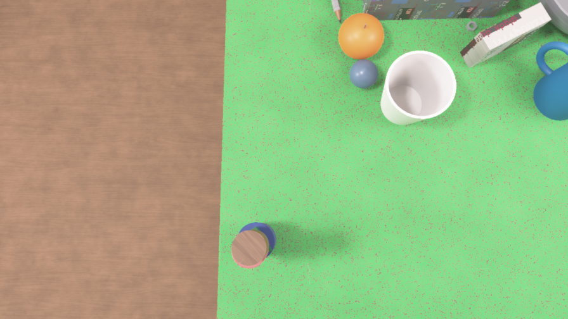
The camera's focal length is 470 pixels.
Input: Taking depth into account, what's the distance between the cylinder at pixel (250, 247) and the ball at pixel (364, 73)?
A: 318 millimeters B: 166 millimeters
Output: A
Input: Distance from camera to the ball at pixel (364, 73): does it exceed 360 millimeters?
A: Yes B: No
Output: A
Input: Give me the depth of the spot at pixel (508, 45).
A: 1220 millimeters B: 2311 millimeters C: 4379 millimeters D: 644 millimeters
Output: D
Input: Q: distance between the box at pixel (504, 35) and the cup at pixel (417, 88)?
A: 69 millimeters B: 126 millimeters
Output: B
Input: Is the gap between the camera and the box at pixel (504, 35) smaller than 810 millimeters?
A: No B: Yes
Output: B
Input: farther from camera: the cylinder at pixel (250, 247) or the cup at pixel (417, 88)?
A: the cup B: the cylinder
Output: A
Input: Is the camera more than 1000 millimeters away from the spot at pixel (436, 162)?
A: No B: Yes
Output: A
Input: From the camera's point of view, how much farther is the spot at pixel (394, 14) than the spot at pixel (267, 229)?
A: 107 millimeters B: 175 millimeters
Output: A
